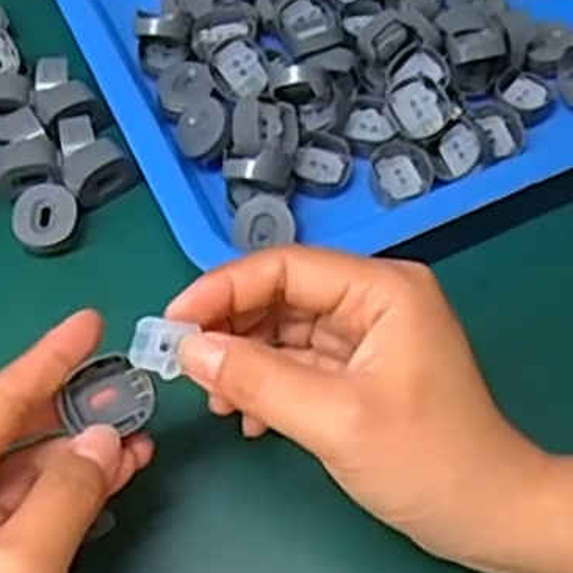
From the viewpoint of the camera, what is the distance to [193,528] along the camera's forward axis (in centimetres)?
35.8

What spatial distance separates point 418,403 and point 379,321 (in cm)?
2.7

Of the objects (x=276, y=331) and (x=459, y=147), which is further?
(x=459, y=147)

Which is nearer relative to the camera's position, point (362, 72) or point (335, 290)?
point (335, 290)

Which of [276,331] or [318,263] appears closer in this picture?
[318,263]

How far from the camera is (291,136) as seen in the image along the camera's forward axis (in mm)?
407

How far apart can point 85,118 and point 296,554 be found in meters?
0.196

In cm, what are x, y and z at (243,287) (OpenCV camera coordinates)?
(-1.3, 0.0, 30.3)

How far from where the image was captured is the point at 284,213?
388 mm

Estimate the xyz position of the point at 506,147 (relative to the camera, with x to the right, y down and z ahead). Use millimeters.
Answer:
(96, -60, 422)

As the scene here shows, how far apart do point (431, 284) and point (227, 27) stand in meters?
0.196

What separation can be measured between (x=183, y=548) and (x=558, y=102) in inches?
9.93

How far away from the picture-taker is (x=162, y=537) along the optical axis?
1.168 ft

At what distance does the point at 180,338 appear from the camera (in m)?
0.299

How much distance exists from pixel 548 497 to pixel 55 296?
211 millimetres

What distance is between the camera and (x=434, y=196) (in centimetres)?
40.7

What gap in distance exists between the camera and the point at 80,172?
405 millimetres

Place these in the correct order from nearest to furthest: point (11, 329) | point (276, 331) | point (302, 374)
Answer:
point (302, 374) → point (276, 331) → point (11, 329)

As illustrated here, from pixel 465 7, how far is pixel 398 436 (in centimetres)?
25.2

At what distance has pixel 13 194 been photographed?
0.407 m

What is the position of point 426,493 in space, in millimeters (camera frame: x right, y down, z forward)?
(40, 58, 283)

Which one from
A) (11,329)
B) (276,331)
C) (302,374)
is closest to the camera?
(302,374)

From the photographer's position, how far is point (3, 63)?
0.431m
